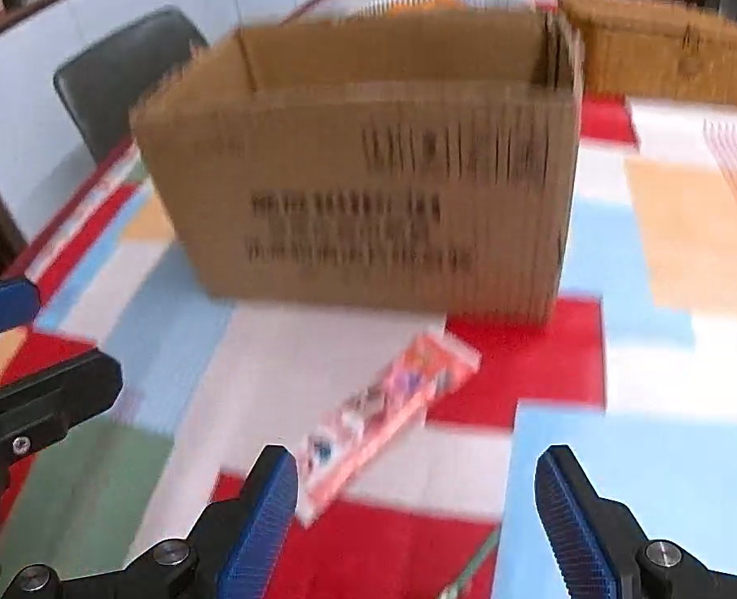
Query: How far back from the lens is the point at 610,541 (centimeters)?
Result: 7.5 centimeters.
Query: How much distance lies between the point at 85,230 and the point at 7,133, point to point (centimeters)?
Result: 67.9 centimeters.
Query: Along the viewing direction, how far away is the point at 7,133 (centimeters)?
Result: 83.1 centimeters.
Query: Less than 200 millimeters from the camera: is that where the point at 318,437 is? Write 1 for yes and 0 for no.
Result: 0
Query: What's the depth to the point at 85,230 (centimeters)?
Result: 45.9 centimeters.
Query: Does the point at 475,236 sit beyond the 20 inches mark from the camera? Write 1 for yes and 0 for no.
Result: 0
